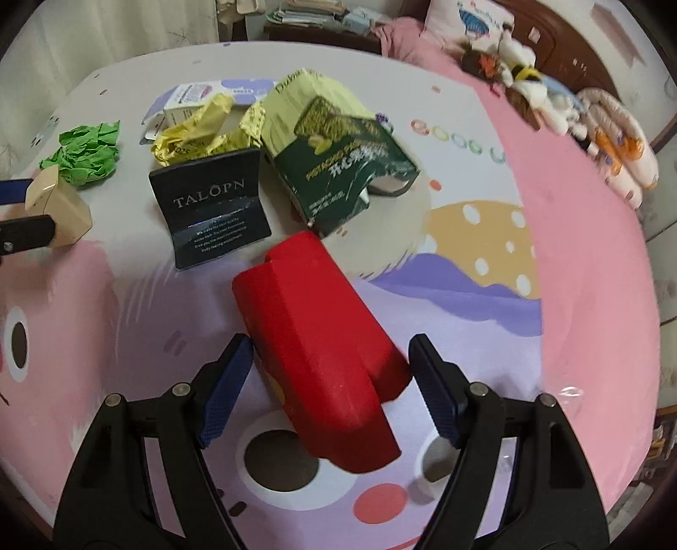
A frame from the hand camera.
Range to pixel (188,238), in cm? About 13.4 centimetres from the camera.
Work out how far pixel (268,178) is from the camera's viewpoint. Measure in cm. Around 16.4 centimetres.
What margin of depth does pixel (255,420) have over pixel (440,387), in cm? Roughly 3.6 centimetres farther from the camera.
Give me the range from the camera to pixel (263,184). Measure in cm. Maybe 16.2 centimetres.
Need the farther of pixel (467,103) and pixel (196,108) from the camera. It would be pixel (467,103).
